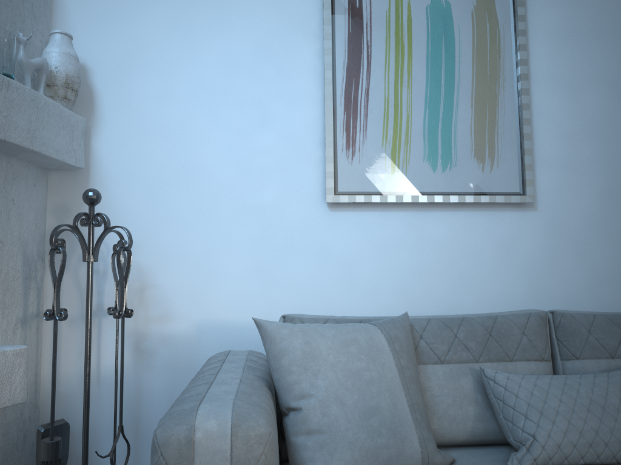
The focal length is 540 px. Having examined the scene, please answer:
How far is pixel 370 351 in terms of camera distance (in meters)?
1.51

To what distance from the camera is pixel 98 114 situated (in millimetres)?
2398

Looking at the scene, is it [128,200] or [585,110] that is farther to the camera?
[585,110]

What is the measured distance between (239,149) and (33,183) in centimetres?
87

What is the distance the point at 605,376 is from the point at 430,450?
0.66 metres

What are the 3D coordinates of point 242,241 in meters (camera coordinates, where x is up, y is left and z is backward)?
(-0.04, 0.30, -2.39)

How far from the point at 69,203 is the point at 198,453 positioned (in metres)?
1.64

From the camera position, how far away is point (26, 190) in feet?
7.09

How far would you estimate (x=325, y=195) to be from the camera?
2.44m

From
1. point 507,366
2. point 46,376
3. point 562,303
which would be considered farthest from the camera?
point 562,303

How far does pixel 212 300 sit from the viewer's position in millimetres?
2361

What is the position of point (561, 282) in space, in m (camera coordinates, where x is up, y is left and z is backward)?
(-0.23, -1.16, -2.49)

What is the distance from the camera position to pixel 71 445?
226cm

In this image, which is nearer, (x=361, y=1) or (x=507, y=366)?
(x=507, y=366)

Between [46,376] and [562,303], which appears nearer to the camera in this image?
[46,376]

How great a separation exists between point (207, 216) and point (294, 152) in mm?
488

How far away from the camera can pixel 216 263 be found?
2376mm

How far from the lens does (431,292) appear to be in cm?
244

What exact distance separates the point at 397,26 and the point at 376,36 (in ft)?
0.37

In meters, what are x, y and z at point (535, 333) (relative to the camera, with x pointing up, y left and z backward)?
(-0.34, -0.76, -1.81)

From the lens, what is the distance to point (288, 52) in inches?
98.2

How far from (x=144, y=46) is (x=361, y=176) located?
1.15 meters

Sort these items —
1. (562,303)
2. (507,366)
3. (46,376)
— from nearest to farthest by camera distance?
(507,366) → (46,376) → (562,303)
